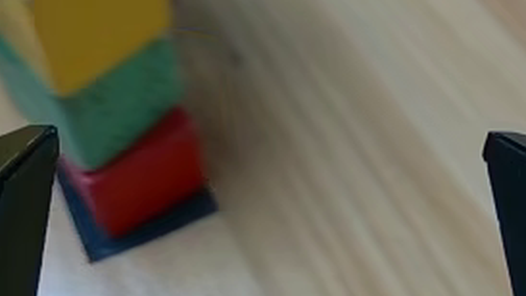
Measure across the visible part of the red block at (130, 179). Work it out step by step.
Actual size ≈ 4.3 cm
Edge pixels: (83, 201), (200, 149)
Size in the image = √((200 - 83)² + (201 - 149)²) = 128 px
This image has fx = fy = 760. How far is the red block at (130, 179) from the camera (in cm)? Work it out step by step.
Distance = focal length × actual size / size in the image = 760 × 4.3 / 128 = 25.5 cm
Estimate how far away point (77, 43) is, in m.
0.198
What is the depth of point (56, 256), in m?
0.265
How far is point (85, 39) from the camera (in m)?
0.199
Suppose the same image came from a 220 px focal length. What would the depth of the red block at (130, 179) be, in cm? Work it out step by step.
Distance = focal length × actual size / size in the image = 220 × 4.3 / 128 = 7.4 cm
